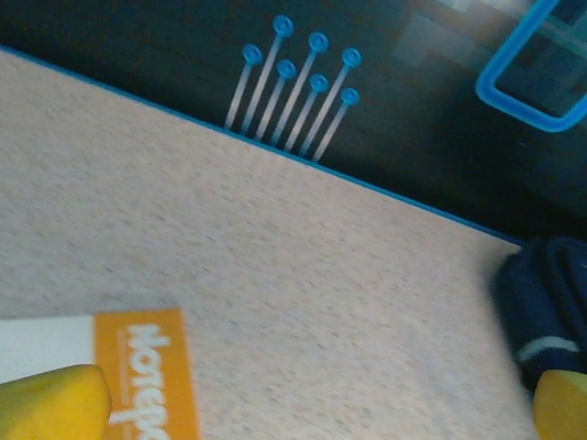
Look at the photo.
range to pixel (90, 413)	3.5 inches
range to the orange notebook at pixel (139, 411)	10.6 inches
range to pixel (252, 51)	17.1 inches
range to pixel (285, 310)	14.2 inches
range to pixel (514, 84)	17.2 inches
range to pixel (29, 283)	11.8 inches
